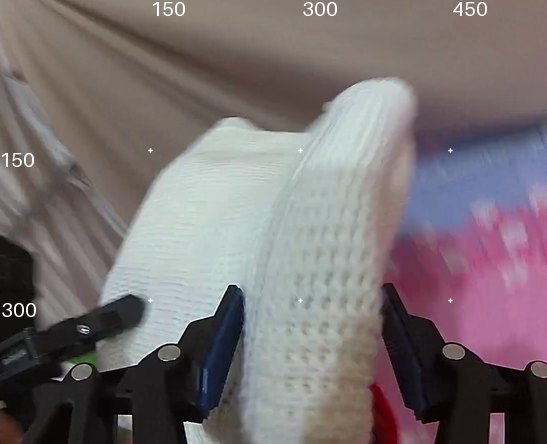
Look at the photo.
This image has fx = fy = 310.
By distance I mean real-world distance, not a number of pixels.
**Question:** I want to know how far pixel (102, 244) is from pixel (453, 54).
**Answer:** Going straight from pixel (102, 244) to pixel (453, 54) covers 96.5 cm.

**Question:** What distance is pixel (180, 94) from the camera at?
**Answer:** The camera depth at pixel (180, 94) is 62.9 cm.

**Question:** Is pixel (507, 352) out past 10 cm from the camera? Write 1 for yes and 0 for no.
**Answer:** 1

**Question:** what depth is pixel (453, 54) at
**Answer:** The distance from the camera to pixel (453, 54) is 35.8 cm.

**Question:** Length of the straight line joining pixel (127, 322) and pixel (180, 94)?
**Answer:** A straight line from pixel (127, 322) to pixel (180, 94) would be 59.6 cm long.

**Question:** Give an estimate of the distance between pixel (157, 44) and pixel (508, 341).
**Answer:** Going straight from pixel (157, 44) to pixel (508, 341) covers 75.2 cm.

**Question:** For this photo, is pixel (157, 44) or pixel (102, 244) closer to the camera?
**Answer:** Weighing pixel (157, 44) against pixel (102, 244) for camera distance, the nearer is pixel (157, 44).

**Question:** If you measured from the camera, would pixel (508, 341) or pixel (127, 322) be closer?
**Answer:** Of pixel (508, 341) and pixel (127, 322), the lower depth value goes to pixel (127, 322).

